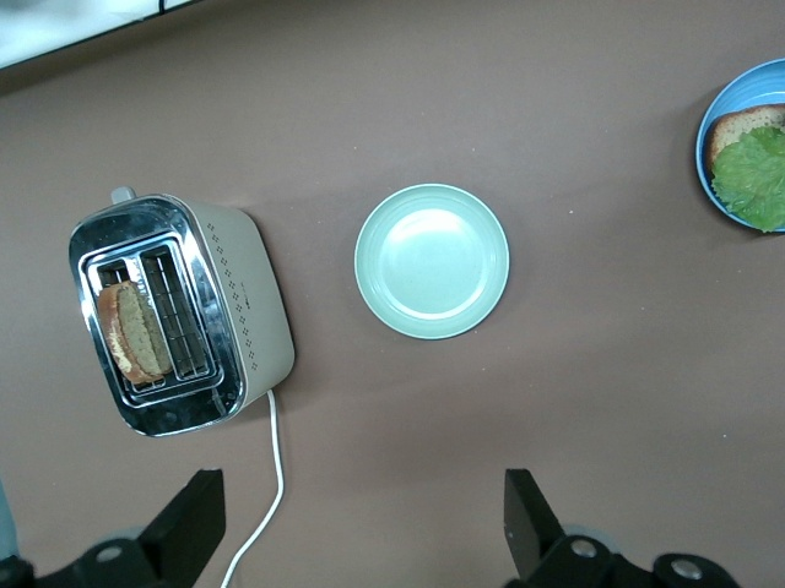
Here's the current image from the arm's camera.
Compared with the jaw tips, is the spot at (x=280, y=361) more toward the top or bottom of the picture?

top

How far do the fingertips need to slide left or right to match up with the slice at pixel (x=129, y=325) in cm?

25.2 to the left

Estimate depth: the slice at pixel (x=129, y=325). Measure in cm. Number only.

46.3

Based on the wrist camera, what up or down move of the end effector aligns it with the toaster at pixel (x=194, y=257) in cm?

7.6 up

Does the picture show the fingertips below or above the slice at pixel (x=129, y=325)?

below

